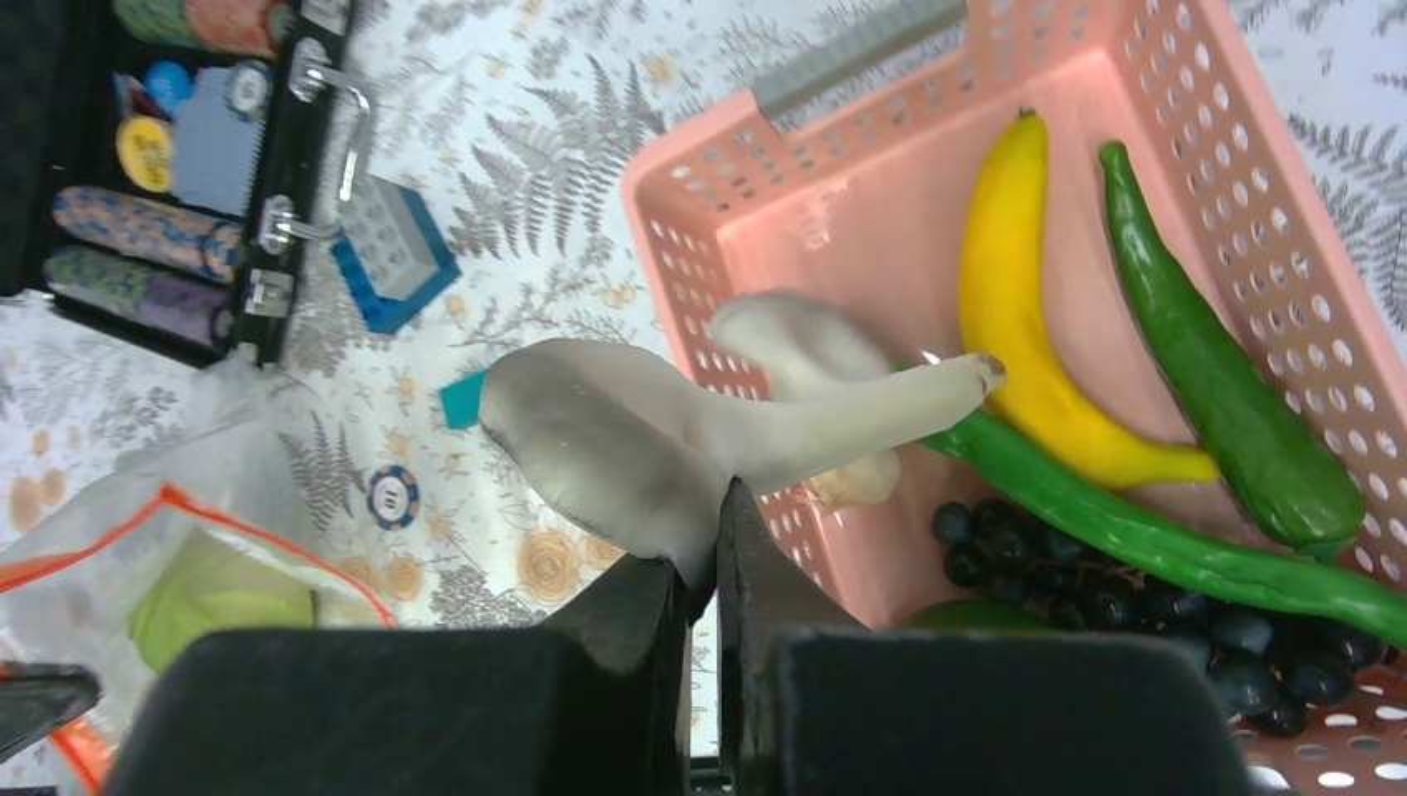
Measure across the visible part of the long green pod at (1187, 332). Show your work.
Physical size ≈ 14.3 cm
Opposite edges: (1106, 213), (1337, 551)
Size in pixels = √((1337 − 1106)² + (551 − 213)²) = 409 px
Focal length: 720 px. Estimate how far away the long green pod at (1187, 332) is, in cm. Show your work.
Depth = focal length × physical size / size in pixels = 720 × 14.3 / 409 = 25.2 cm
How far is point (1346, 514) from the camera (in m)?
0.233
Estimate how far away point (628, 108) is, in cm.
38.6
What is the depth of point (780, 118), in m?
0.281
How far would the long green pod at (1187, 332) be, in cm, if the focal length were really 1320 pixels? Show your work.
Depth = focal length × physical size / size in pixels = 1320 × 14.3 / 409 = 46.2 cm
